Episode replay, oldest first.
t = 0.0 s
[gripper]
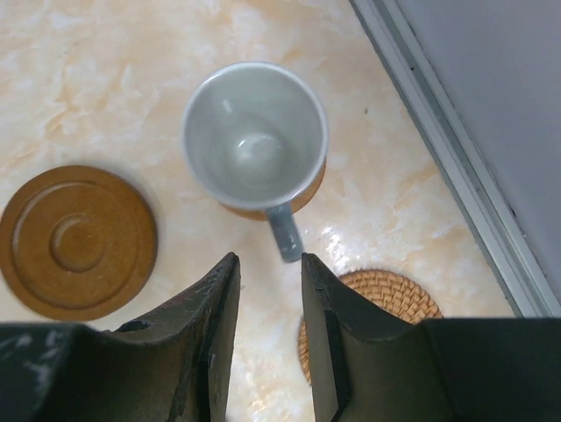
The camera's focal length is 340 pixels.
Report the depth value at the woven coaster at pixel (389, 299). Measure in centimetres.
24.6 centimetres.

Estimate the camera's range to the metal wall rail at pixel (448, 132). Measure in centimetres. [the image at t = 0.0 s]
I'd estimate 27.4 centimetres.

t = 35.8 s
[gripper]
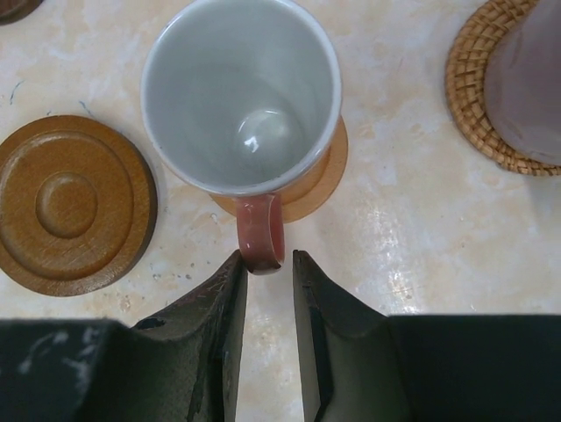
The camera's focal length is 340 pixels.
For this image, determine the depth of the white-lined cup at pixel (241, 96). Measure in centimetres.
16.3 centimetres.

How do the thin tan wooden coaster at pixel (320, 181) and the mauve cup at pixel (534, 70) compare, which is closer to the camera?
The mauve cup is closest.

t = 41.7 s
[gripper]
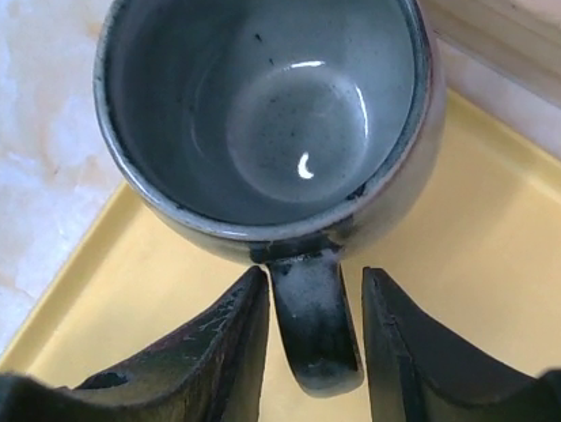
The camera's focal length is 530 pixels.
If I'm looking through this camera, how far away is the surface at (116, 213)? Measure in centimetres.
Roughly 21.4 centimetres from the viewpoint.

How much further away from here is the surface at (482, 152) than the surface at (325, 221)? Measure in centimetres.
My estimate is 8.2 centimetres.

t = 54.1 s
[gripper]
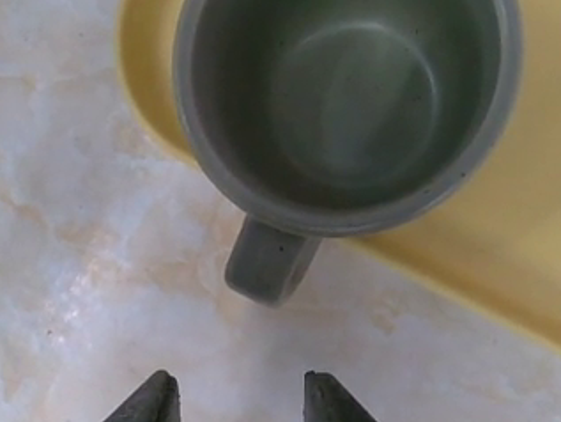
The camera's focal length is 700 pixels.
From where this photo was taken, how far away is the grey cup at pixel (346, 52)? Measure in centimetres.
The camera is 18.3 centimetres from the grey cup at pixel (346, 52).

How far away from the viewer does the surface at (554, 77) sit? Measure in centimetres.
Somewhere near 18.0 centimetres.

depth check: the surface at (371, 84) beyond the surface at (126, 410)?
yes

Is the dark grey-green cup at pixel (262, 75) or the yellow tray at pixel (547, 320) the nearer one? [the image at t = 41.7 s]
Should be the dark grey-green cup.

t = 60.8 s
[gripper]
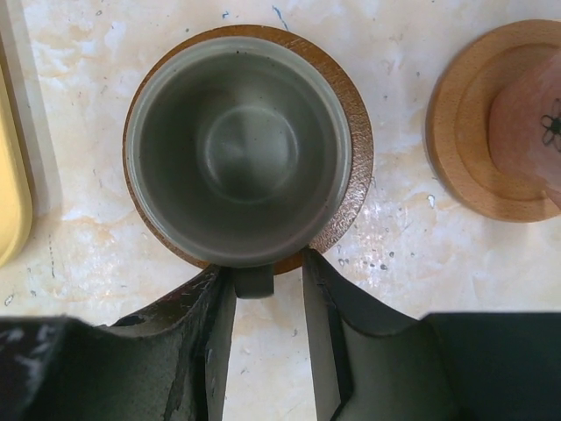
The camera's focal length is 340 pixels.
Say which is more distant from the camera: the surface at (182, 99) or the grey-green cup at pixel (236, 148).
The grey-green cup at pixel (236, 148) is farther.

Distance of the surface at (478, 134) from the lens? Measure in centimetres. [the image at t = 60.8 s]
Around 15.4 centimetres.

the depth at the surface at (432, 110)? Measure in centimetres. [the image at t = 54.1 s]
Around 17.5 centimetres.

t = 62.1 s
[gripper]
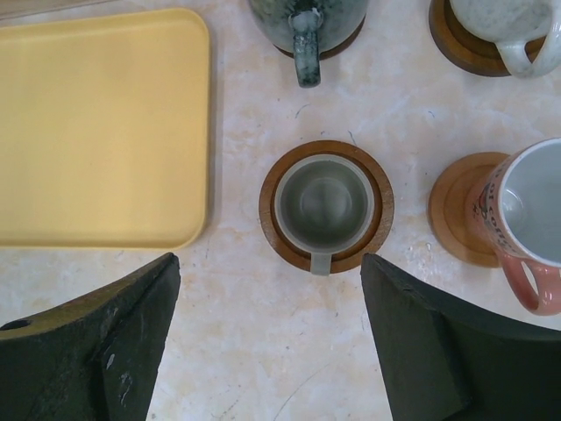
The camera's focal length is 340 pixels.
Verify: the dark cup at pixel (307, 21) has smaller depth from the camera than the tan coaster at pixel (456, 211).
yes

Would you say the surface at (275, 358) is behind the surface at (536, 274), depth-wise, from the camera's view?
yes

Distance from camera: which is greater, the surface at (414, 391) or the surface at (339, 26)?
I'd go with the surface at (339, 26).

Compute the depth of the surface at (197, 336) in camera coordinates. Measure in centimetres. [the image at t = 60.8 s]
Close to 7.6 centimetres.

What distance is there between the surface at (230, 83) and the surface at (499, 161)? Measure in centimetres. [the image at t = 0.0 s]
Just about 21.0 centimetres.

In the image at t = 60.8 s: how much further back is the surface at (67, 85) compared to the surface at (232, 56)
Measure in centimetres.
The gap is 5.1 centimetres.

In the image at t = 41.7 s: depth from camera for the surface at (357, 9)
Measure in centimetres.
Somewhere near 13.5 centimetres.

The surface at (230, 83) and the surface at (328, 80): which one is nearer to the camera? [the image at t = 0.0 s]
The surface at (230, 83), I think.

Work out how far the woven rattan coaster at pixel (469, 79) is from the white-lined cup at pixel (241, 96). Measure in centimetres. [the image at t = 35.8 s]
That's roughly 12.9 centimetres.

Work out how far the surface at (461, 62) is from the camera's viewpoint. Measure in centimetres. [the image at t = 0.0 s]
Its depth is about 24.2 centimetres.

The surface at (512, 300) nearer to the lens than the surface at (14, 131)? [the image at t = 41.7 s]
yes

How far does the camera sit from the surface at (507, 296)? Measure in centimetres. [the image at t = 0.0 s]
About 25.1 centimetres from the camera.

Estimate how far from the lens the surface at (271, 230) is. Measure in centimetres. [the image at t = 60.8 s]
About 12.1 centimetres.

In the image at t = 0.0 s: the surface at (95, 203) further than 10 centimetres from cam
yes

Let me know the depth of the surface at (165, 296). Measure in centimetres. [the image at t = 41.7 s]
The depth is 21.6 centimetres.

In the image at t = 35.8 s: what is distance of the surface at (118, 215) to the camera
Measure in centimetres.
The camera is 20.4 centimetres from the surface at (118, 215).

